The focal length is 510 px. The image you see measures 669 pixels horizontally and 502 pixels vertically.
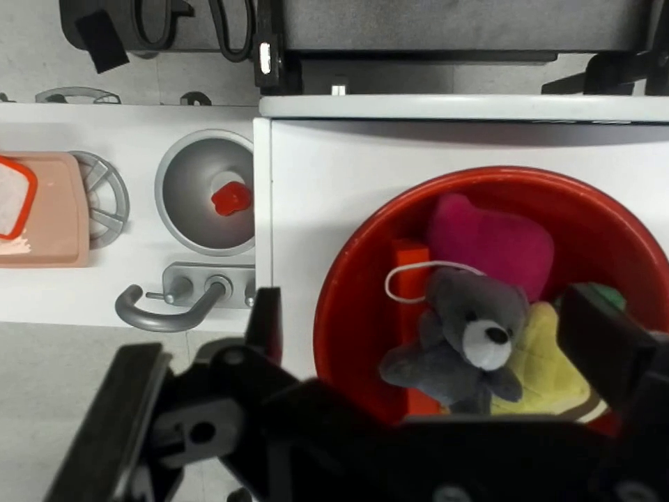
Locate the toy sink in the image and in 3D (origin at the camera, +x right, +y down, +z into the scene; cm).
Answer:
(185, 203), at (-19.8, -6.3, 67.4)

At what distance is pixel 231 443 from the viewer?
11.6 cm

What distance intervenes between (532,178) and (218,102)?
937 millimetres

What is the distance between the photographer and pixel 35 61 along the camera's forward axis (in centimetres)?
106.4

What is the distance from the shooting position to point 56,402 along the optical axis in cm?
126.2

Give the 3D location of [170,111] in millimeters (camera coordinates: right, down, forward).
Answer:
(-205, -175, 637)

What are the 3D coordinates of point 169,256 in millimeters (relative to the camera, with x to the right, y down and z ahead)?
(-219, 7, 676)

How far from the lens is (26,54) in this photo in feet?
3.487

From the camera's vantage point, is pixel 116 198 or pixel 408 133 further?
pixel 116 198

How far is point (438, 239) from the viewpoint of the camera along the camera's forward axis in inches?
9.10

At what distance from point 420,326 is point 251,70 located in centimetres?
92.6

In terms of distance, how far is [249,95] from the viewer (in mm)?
1038

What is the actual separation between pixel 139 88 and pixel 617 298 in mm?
1038

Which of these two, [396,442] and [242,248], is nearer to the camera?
[396,442]

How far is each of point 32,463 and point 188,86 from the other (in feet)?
3.423

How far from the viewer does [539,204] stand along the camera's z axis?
237mm

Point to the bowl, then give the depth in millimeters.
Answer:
[359, 307], 251 millimeters

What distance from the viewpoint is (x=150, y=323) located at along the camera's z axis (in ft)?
1.744

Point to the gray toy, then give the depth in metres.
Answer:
[454, 345], 0.208 metres

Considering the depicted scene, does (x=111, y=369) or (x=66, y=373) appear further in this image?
(x=66, y=373)
